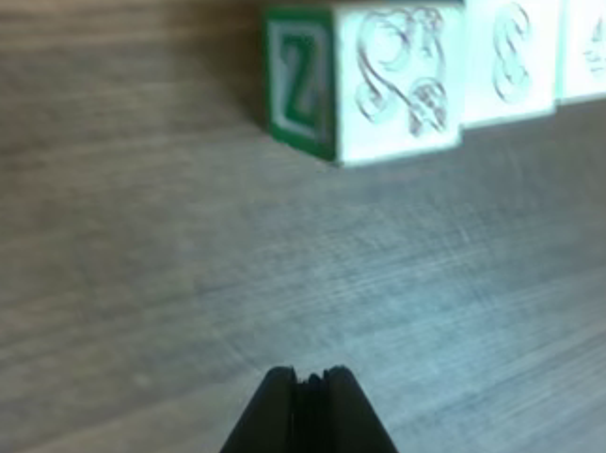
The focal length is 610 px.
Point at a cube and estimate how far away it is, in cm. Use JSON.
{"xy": [362, 55], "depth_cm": 11.0}
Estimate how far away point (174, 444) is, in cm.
14.6
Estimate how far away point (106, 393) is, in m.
0.13
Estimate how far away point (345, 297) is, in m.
0.16
